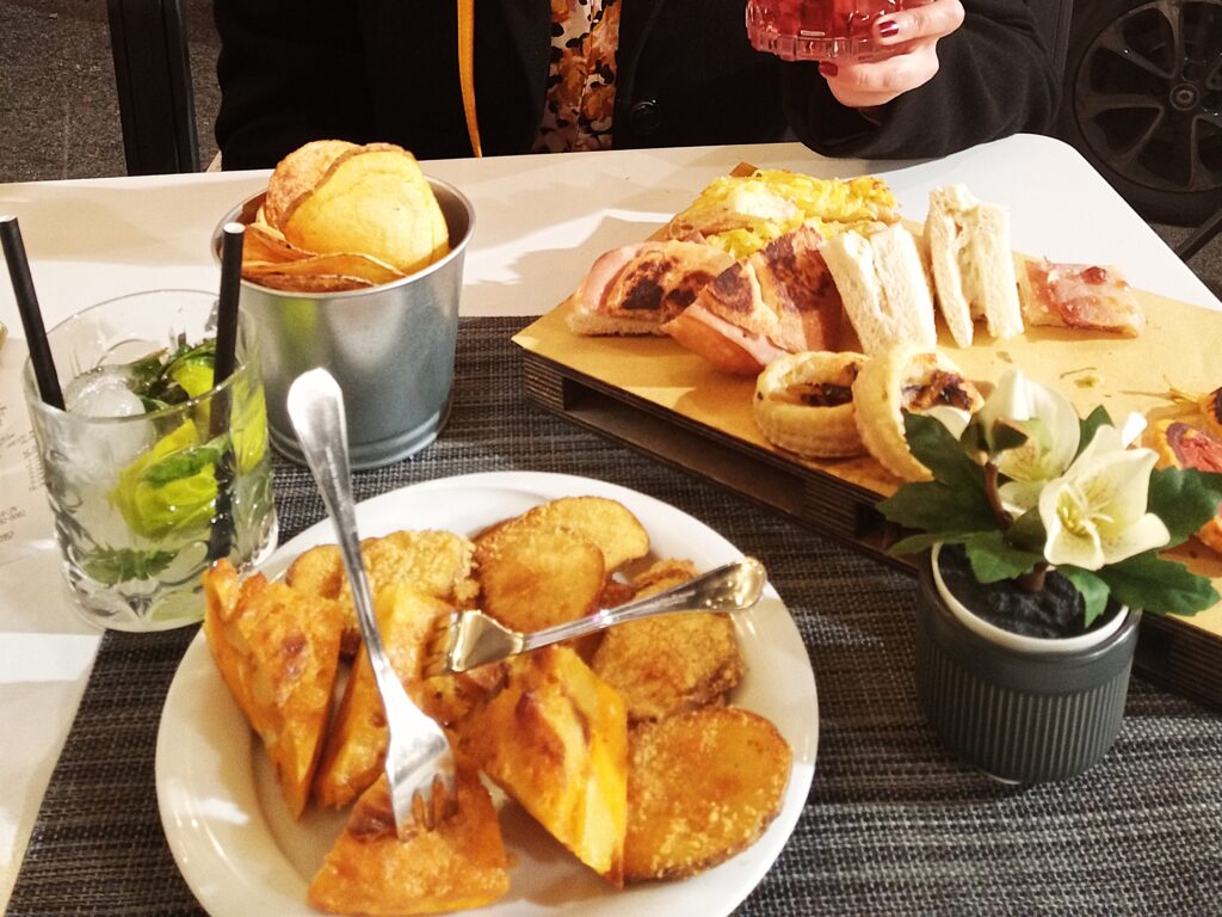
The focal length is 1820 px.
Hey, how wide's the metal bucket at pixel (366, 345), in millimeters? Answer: 110 mm
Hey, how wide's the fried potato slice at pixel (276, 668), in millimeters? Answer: 36 mm
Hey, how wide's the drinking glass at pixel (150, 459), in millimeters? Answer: 76 mm
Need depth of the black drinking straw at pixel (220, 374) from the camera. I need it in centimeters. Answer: 60.8 cm
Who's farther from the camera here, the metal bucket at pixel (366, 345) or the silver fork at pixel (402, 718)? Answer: the metal bucket
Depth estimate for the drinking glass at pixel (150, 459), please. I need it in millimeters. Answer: 592 mm
